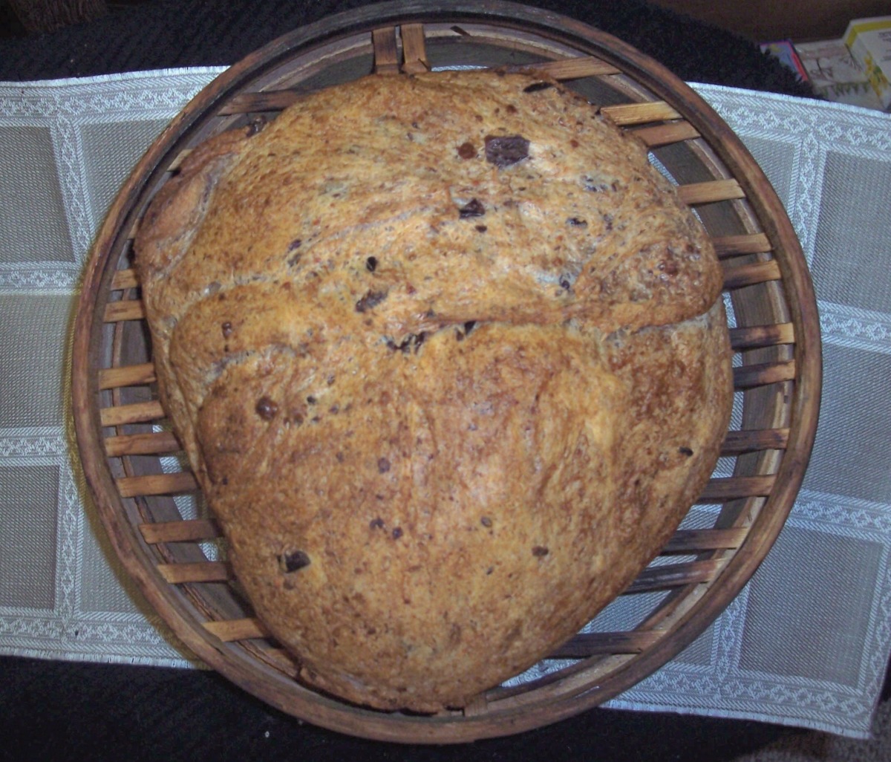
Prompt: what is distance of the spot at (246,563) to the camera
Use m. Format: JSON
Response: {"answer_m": 0.464}

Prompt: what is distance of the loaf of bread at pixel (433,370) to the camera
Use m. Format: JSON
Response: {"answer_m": 0.445}

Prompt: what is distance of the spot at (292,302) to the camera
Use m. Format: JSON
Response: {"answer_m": 0.451}

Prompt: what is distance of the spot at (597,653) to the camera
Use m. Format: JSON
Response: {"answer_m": 0.521}

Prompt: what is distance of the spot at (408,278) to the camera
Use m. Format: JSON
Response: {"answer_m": 0.447}

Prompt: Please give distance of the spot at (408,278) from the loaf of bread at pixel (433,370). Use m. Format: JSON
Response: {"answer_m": 0.038}

